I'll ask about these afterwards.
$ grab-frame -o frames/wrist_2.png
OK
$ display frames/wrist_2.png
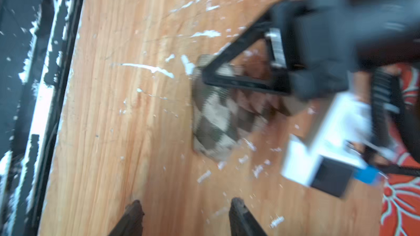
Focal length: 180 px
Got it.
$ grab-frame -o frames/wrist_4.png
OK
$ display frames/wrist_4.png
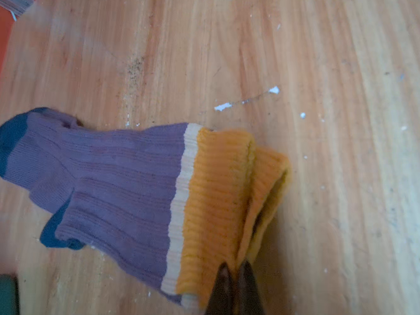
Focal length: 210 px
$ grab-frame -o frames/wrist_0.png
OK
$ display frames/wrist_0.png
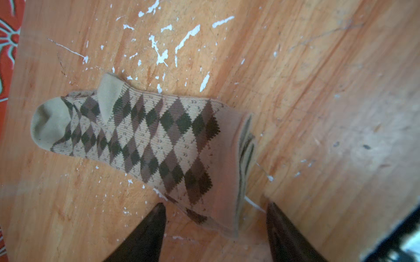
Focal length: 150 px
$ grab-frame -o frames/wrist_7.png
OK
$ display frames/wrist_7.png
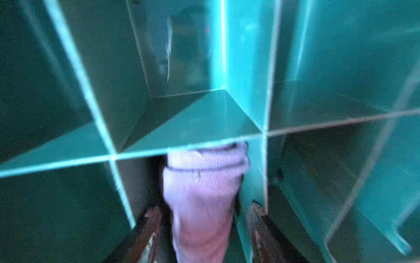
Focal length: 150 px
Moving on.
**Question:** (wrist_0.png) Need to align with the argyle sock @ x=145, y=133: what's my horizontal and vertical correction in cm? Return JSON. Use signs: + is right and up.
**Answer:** {"right_cm": -6.3, "up_cm": 1.8}

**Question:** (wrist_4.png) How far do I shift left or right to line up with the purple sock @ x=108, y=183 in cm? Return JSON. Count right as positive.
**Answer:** {"right_cm": -9.0}

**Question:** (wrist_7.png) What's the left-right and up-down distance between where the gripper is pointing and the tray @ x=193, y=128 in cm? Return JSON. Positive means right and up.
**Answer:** {"right_cm": -0.5, "up_cm": 5.5}

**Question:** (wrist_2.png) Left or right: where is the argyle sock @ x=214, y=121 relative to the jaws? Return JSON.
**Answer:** {"result": "right"}

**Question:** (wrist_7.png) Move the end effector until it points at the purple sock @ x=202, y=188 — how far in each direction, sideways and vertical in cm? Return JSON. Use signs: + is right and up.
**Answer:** {"right_cm": -0.1, "up_cm": 2.4}

